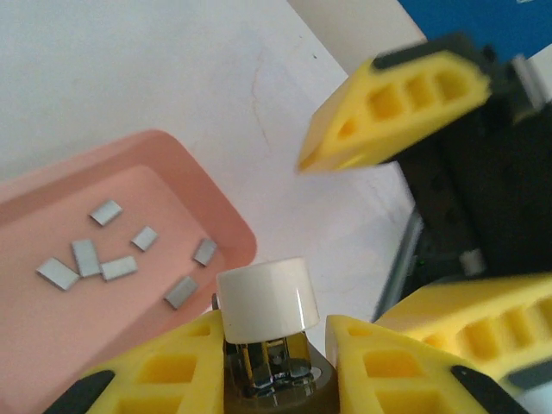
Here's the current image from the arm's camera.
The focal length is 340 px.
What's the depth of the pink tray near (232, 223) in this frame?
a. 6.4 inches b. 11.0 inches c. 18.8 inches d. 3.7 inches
b

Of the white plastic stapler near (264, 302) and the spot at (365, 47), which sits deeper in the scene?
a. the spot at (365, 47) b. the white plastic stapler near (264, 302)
a

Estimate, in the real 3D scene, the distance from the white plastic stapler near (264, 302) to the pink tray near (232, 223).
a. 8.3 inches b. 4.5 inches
a

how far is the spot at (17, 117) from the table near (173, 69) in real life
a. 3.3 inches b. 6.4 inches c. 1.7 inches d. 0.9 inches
b

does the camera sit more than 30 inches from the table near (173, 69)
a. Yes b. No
b

